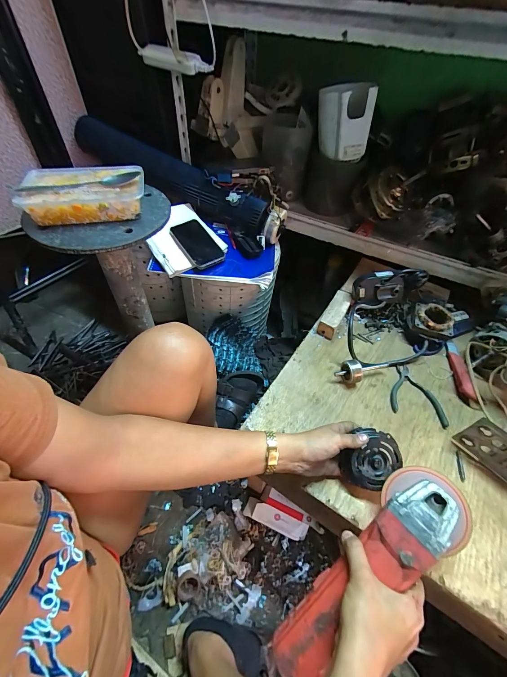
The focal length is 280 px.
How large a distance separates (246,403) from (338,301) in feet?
1.136

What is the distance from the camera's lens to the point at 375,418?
50.5 centimetres

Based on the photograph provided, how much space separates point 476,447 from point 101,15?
1.097m

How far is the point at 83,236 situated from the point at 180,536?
2.131 feet

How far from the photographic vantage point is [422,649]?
0.484 metres

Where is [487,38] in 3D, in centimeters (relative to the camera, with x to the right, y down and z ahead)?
(35.7, -45.8, 43.2)

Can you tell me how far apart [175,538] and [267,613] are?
0.240m

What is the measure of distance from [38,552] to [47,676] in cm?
7.6

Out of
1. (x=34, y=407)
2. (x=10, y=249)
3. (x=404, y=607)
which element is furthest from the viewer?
(x=10, y=249)

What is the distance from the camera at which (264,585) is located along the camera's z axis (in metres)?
0.599

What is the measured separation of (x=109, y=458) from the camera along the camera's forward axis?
0.308m

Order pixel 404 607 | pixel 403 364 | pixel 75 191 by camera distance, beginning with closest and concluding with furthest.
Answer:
1. pixel 404 607
2. pixel 75 191
3. pixel 403 364

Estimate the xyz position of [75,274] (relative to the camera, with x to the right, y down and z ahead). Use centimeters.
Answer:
(-65.9, -23.5, 104.8)

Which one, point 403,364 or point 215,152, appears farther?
point 215,152

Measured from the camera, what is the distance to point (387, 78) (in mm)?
641

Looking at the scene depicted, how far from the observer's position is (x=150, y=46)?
591 mm

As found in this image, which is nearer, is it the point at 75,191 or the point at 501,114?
the point at 75,191

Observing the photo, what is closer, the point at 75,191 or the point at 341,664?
the point at 341,664

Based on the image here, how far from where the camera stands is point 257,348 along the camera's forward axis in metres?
0.889

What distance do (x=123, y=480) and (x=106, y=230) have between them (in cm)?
34.0

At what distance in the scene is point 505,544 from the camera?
0.390 meters

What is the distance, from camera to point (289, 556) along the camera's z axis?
0.631m

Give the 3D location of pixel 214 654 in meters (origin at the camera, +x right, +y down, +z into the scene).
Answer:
(-0.061, 0.491, 0.440)
